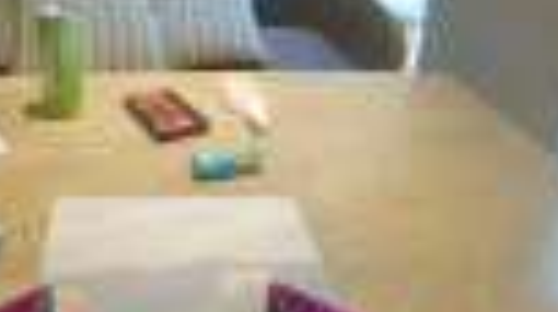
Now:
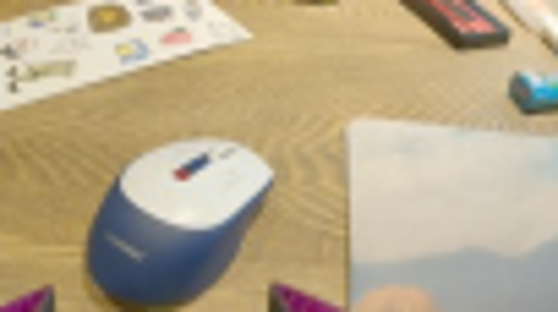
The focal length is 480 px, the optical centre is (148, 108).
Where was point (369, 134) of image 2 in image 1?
[67, 207]
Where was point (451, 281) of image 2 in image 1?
[102, 286]
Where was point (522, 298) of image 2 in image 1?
[156, 295]
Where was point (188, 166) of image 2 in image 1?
out of view
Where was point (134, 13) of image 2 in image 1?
out of view
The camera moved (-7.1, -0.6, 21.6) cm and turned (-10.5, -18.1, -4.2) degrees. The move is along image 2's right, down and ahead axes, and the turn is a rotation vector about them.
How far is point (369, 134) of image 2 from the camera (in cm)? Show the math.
Match in image 1: (67, 207)
Lens distortion: too large to triangulate
Estimated depth ≈ 28.6 cm
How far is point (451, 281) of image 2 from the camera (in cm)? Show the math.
Match in image 1: (102, 286)
Lens distortion: too large to triangulate
Estimated depth ≈ 19.1 cm
